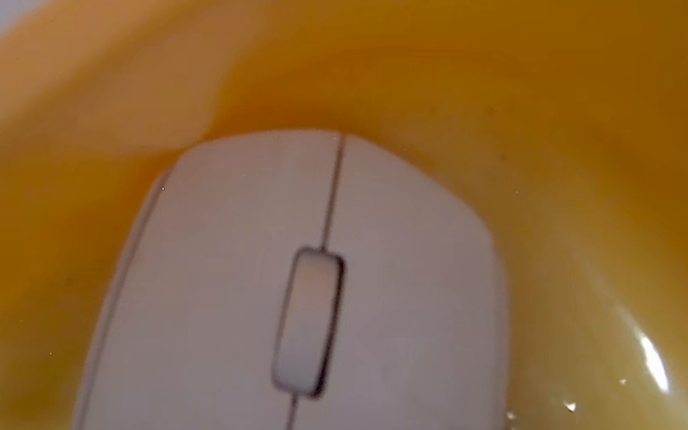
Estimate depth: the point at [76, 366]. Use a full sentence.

The z-distance from the camera to the point at [76, 366] is 0.104 m.

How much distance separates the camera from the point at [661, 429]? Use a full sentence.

The point at [661, 429] appears at a camera distance of 0.113 m.

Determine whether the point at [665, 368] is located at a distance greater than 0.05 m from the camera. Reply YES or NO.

YES

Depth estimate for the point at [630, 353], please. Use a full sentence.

From the viewpoint of this photo, the point at [630, 353] is 0.110 m away.

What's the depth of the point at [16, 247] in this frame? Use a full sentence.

The point at [16, 247] has a depth from the camera of 0.098 m.

